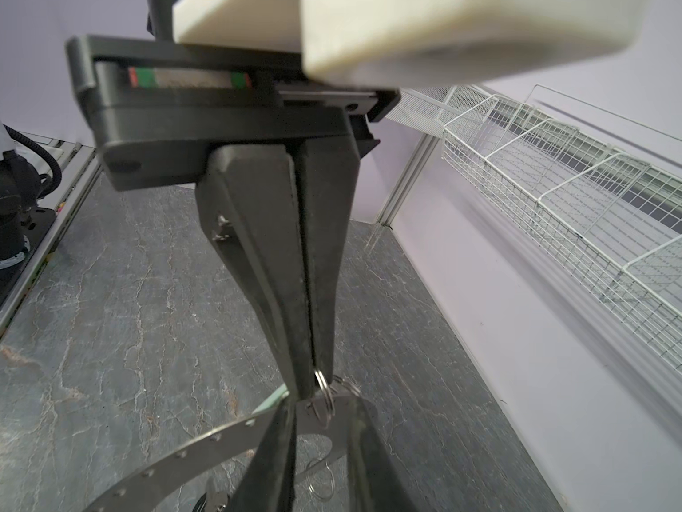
Prompt: From where this photo was taken, how far away is the tabletop located at column 97, row 310? Tell me briefly.
Response: It's about 37 centimetres away.

Prompt: depth from camera for the point at column 599, row 195
Tell me briefly.
Response: Looks like 48 centimetres.

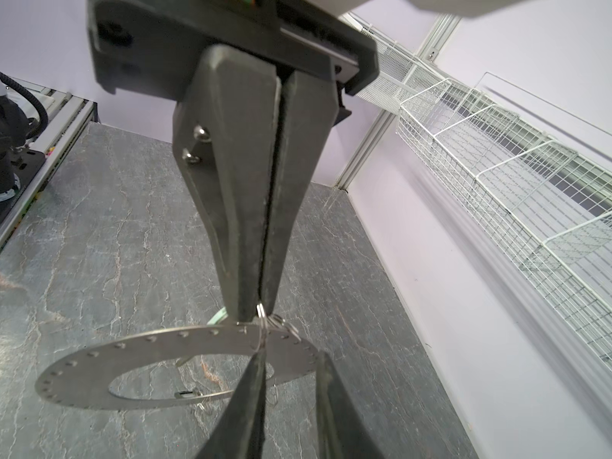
Prompt: From where this photo was taken, how far away is the point at column 495, row 113? Tell me briefly.
Response: It's about 52 centimetres away.

Prompt: depth from camera for the point at column 393, row 229
Tell me briefly.
Response: Looks like 71 centimetres.

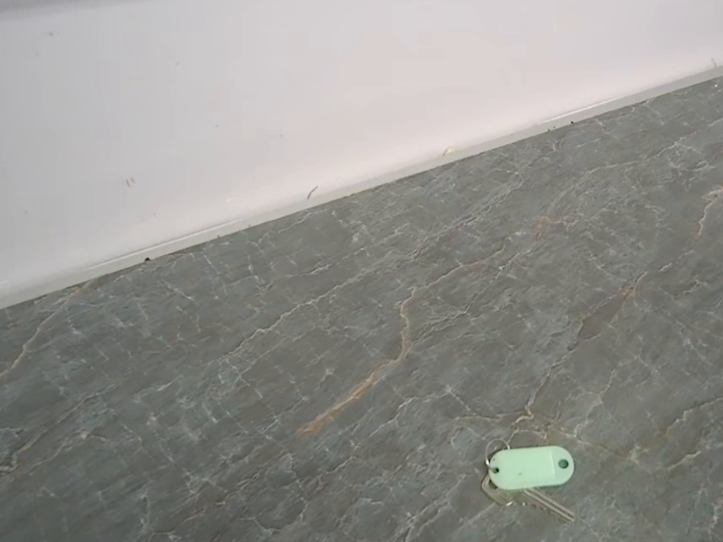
Prompt: From where this photo was taken, how far away is the pale green tag located at column 532, row 467? Tell me briefly.
Response: It's about 31 centimetres away.

Prompt: depth from camera for the point at column 295, row 530
Tell me briefly.
Response: Looks like 33 centimetres.

